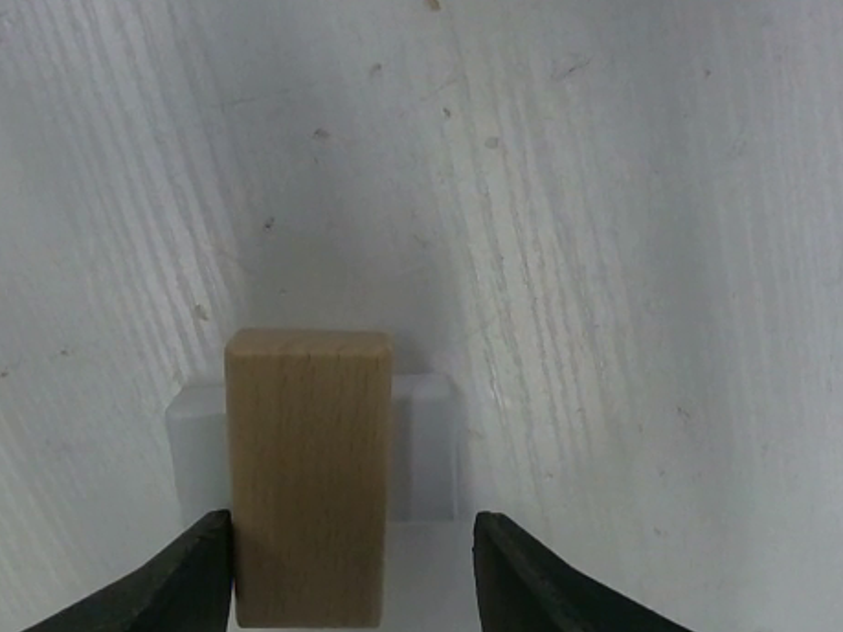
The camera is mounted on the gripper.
What lateral offset do the fingertips have to make up to be aligned with the tan oblong block located at (309,478)? Roughly is fine.
=> left: 1 cm
